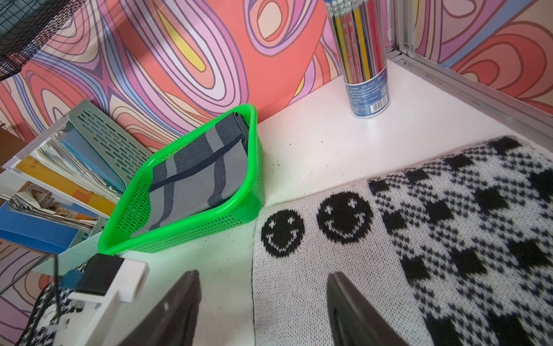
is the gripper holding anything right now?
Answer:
no, its fingers are open and there's nothing between them.
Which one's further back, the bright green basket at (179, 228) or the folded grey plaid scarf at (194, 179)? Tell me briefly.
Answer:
The folded grey plaid scarf is further away.
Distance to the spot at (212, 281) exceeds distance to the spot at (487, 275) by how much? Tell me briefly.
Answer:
Roughly 17 cm.
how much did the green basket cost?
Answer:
i can't tell what it cost just from the photo.
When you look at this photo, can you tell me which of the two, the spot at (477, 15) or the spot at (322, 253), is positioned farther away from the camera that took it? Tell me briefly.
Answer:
Probably the spot at (477, 15).
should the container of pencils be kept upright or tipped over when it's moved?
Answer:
upright
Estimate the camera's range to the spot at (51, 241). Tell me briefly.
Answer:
Maybe 47 cm.
